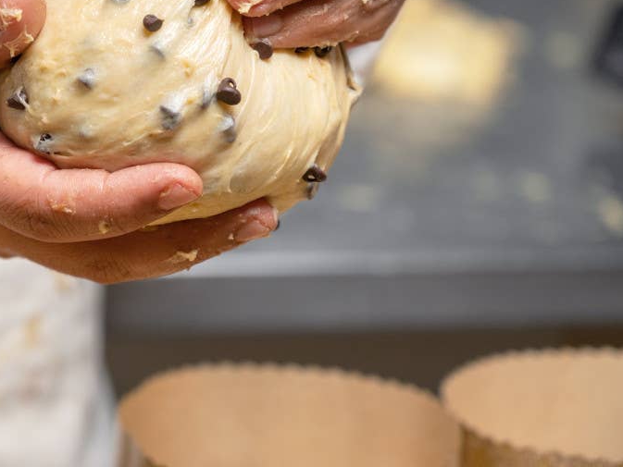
the sticky dough at (170, 77) camera range (centimeters) = 68.5
